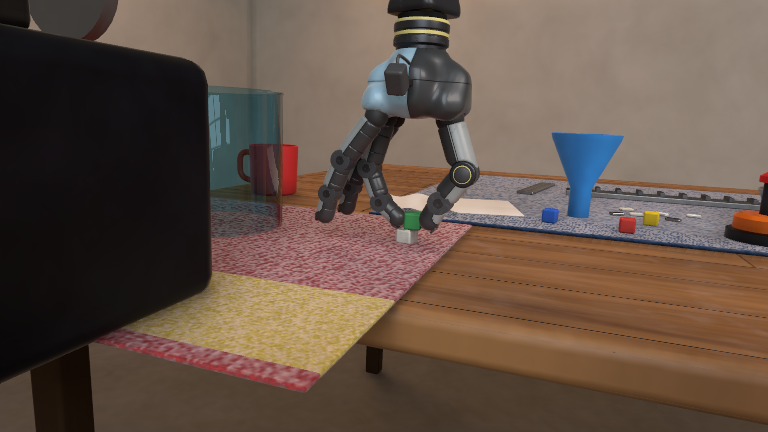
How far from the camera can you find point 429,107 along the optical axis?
512 millimetres

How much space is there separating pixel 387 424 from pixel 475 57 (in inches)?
101.90

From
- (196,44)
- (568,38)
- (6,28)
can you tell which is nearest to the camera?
(6,28)

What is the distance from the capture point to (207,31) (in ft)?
11.329

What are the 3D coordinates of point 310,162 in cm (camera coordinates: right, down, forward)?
(-57.1, -41.6, 391.6)

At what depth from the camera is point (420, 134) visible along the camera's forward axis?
358.3 cm

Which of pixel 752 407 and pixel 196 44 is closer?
pixel 752 407

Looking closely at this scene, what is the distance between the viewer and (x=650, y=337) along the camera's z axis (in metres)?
0.352

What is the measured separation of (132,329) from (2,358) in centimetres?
7.8

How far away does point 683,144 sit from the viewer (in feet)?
9.976

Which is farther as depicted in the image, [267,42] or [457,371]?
[267,42]

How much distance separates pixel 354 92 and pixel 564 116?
1.477m

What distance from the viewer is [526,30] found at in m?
3.238

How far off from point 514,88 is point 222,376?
254.0 cm

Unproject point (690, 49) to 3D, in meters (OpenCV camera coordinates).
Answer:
(1.795, -0.975, 2.952)

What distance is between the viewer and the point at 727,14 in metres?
2.866

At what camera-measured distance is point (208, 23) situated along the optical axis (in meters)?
3.455

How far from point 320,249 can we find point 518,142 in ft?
9.959

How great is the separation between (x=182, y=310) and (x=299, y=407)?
1.329 m

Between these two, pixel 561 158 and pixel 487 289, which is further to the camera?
pixel 561 158

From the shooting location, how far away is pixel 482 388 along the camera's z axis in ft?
5.658

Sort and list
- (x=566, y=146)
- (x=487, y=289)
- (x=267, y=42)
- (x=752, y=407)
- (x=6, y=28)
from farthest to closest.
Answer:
1. (x=267, y=42)
2. (x=566, y=146)
3. (x=487, y=289)
4. (x=752, y=407)
5. (x=6, y=28)

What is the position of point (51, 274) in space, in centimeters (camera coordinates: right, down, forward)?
(-17.5, 3.1, 26.5)
